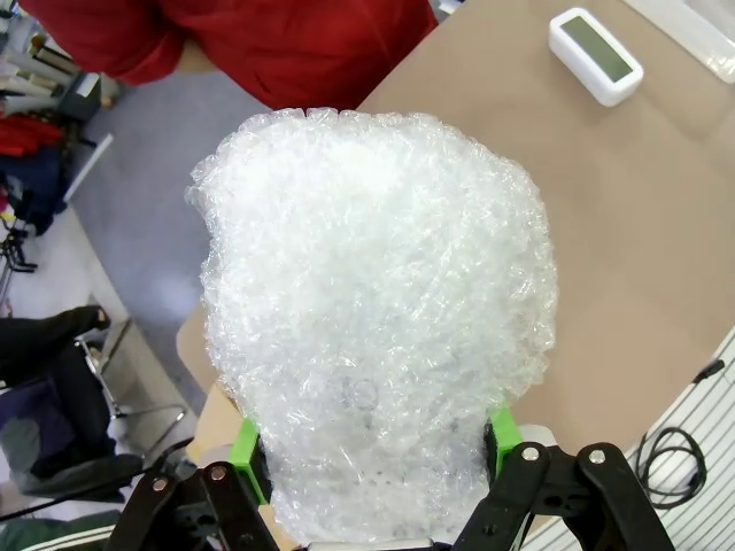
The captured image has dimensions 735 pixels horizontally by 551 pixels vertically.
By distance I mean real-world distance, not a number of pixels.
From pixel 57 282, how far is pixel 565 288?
2829mm

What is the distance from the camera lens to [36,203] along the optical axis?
2.043 m

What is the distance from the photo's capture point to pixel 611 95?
0.430 meters

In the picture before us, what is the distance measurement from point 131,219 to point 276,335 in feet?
7.337

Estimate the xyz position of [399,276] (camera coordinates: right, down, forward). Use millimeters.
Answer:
(6, -1, 98)

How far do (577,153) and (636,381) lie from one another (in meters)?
0.303

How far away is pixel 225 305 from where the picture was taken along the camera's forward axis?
0.337ft

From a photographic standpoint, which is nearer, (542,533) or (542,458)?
(542,458)

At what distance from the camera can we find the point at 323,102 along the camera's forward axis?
66.1cm

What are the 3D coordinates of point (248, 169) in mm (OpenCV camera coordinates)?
(-31, -28, 99)

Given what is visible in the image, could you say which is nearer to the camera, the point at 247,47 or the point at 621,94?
the point at 621,94

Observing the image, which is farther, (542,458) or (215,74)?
(215,74)

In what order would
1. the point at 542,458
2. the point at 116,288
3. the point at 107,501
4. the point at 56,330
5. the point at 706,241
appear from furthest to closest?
the point at 116,288 → the point at 56,330 → the point at 107,501 → the point at 706,241 → the point at 542,458

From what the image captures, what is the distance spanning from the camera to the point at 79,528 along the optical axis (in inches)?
33.90

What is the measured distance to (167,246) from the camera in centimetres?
183.2

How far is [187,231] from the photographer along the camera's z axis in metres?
1.794

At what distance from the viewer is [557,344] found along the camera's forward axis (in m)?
0.481

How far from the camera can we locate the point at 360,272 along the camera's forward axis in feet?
0.321

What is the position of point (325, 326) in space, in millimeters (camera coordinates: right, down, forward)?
(-11, 11, 102)

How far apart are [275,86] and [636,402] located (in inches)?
27.06

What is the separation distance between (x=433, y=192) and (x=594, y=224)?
462 mm

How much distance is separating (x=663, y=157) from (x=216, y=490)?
591mm

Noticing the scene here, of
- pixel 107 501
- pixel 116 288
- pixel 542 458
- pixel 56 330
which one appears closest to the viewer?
pixel 542 458
